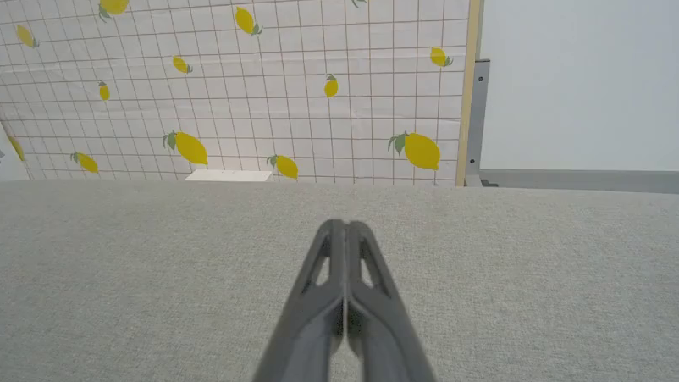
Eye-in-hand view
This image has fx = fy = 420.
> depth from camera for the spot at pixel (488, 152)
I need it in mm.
1124mm
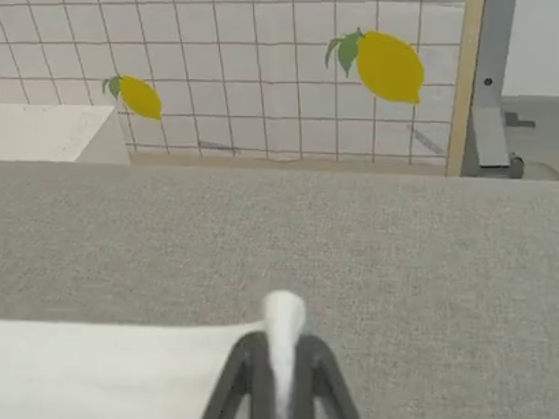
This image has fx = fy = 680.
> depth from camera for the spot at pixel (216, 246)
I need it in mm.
329mm
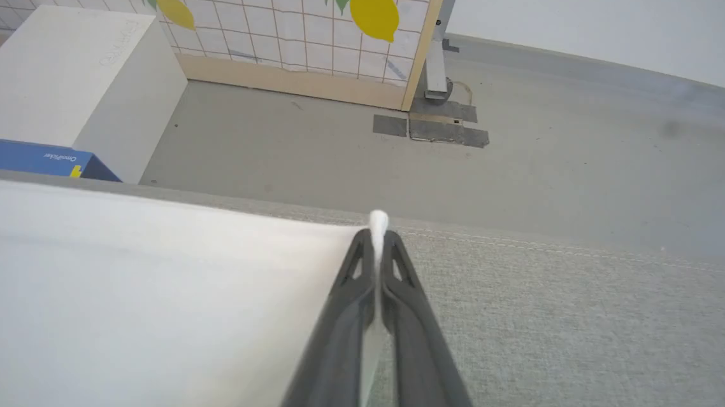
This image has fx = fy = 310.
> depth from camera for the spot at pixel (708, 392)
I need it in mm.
137mm
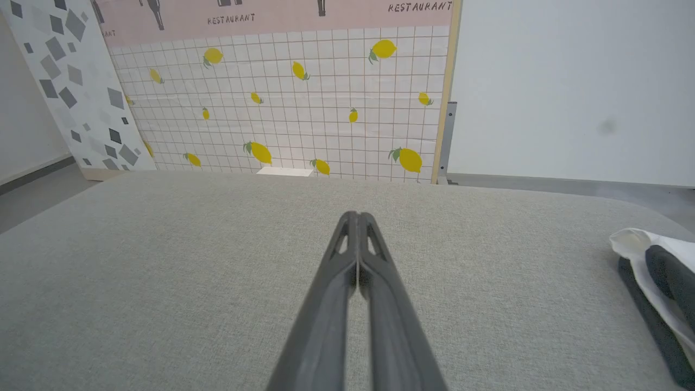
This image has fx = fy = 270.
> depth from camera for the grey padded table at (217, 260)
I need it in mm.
306mm
